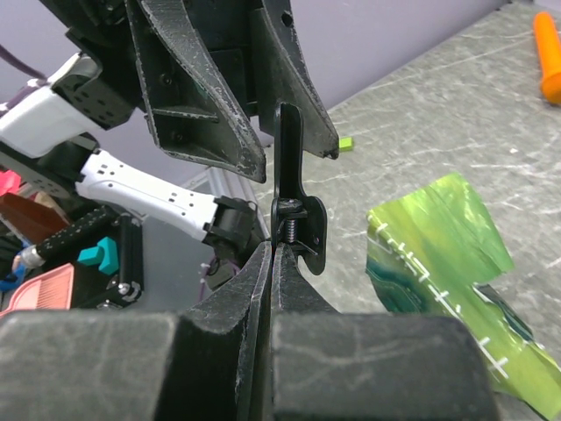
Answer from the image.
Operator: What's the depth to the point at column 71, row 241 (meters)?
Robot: 0.751 meters
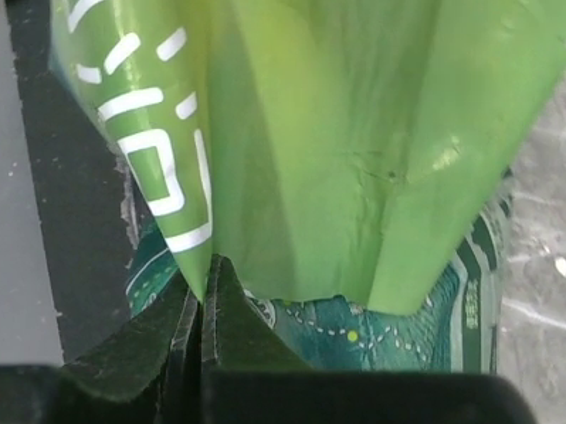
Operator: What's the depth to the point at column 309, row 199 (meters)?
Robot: 0.148 meters
